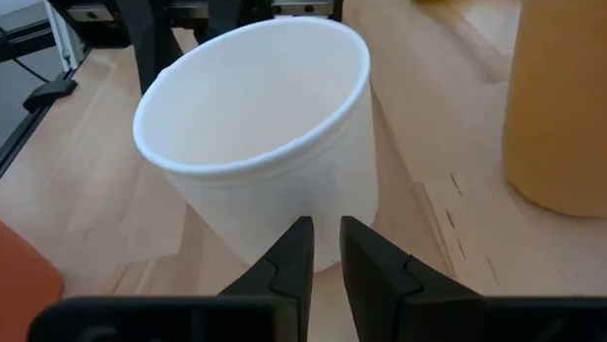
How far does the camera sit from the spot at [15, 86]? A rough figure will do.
42 centimeters
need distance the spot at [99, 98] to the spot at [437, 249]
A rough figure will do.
35 centimeters
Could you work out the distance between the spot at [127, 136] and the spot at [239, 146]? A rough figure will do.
18 centimeters
